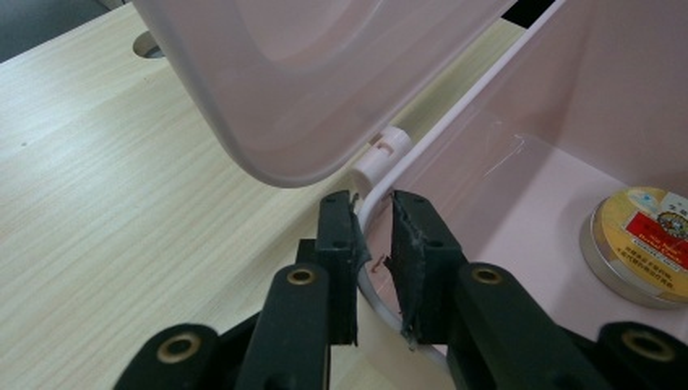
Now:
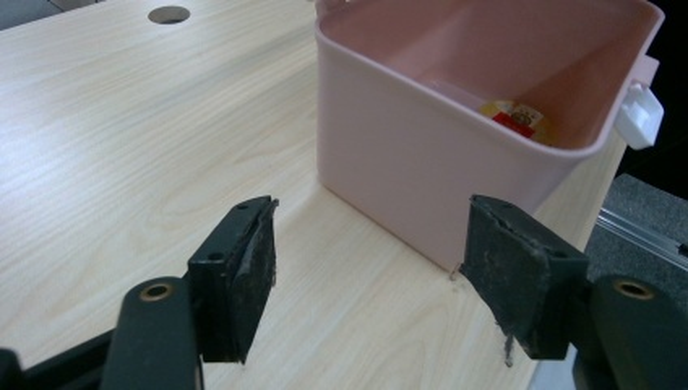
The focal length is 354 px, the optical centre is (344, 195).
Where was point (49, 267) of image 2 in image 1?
out of view
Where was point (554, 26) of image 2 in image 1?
out of view
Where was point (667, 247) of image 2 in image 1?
out of view
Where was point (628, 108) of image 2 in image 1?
out of view
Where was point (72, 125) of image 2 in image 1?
[30, 246]
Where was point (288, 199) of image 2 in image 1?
hidden
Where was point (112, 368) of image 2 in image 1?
on the gripper
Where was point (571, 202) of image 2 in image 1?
out of view
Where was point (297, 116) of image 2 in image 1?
hidden
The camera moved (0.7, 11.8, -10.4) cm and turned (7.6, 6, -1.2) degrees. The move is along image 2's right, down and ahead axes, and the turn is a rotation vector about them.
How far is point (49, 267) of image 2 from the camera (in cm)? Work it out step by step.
In image 1: out of view, so can't triangulate
Depth by eye ~ 22.4 cm
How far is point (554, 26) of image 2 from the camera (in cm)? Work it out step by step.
In image 1: out of view, so can't triangulate
Depth by eye ~ 29.4 cm
